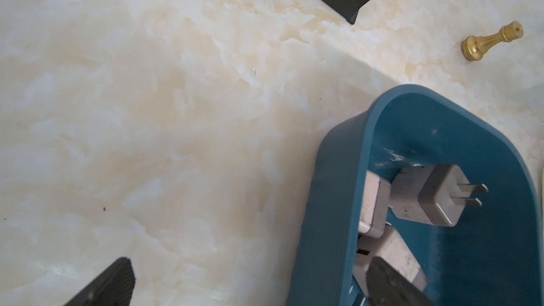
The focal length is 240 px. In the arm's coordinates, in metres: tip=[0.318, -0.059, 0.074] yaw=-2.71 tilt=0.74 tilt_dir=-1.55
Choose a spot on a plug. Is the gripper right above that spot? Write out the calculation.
Plug: at (431, 194)
Going straight down, the gripper lands at: (217, 240)
Gap right in the image: about 0.134 m
Gap up in the image: about 0.026 m
Image right, in the arm's axes = (cos(yaw), sin(yaw)) = (cos(-2.71), sin(-2.71)) = (-0.908, -0.418)
Image up, in the arm's axes = (-sin(yaw), cos(yaw)) = (0.418, -0.908)
Move = gap right * image right + gap up * image up = 0.134 * (-0.908, -0.418) + 0.026 * (0.418, -0.908) = (-0.111, -0.080) m
Target = tip + move = (0.318, -0.059) + (-0.111, -0.080) = (0.207, -0.139) m
Length of the move = sqrt((-0.111)^2 + (-0.080)^2) = 0.137 m
Lined up (within 0.02 m)? 0.137 >= 0.02, so no
